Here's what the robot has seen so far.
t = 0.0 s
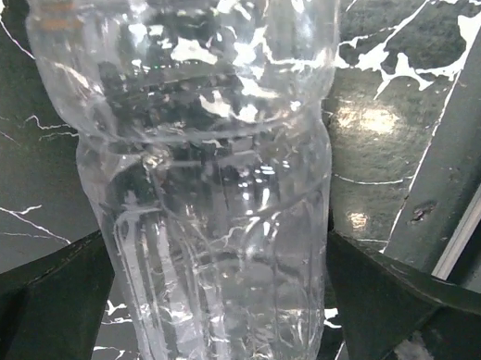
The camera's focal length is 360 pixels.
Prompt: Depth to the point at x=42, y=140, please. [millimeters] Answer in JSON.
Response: {"value_mm": 128}

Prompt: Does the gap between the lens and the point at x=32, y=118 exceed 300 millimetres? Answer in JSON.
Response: {"value": false}

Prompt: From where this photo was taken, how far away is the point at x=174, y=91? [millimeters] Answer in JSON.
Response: {"value_mm": 92}

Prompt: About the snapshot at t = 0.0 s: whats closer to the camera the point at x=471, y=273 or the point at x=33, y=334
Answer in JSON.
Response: {"value": "point at x=33, y=334"}

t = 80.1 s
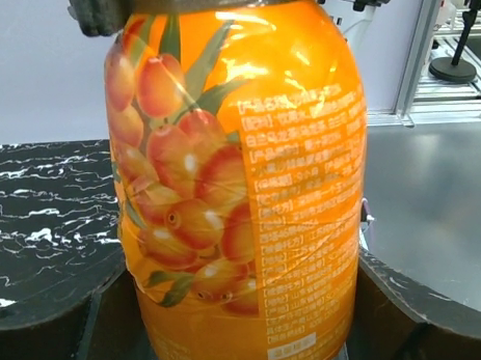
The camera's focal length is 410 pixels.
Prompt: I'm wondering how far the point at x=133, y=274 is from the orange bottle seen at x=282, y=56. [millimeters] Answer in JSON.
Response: {"value_mm": 60}

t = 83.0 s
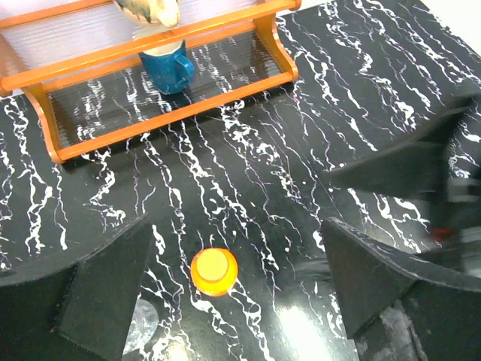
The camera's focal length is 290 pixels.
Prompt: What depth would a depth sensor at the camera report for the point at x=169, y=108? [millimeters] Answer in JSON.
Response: {"value_mm": 589}

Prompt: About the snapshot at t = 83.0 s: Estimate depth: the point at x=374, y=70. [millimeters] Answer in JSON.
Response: {"value_mm": 649}

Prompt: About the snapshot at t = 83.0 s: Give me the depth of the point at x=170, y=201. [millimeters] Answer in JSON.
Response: {"value_mm": 510}

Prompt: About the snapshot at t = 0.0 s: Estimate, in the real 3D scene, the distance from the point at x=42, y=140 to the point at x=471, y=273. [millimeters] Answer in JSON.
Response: {"value_mm": 190}

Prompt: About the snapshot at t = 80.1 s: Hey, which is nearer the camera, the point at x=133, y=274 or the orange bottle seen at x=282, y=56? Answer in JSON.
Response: {"value": "orange bottle seen at x=282, y=56"}

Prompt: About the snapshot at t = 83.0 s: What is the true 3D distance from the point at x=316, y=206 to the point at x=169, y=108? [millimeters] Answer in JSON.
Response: {"value_mm": 346}

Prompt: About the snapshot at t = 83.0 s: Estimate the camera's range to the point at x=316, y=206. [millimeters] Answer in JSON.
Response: {"value_mm": 513}

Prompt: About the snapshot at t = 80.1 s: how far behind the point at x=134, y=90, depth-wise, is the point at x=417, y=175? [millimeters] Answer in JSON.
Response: {"value_mm": 660}

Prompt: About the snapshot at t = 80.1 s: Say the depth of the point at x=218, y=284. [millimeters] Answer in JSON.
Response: {"value_mm": 84}

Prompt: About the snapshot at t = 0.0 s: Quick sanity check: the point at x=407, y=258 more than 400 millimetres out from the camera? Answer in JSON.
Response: {"value": false}

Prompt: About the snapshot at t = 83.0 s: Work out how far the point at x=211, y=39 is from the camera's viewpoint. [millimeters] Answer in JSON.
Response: {"value_mm": 667}

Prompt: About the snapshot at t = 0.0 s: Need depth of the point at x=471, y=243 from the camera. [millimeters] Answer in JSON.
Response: {"value_mm": 162}

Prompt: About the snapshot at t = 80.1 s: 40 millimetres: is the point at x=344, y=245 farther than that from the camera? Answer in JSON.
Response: {"value": true}

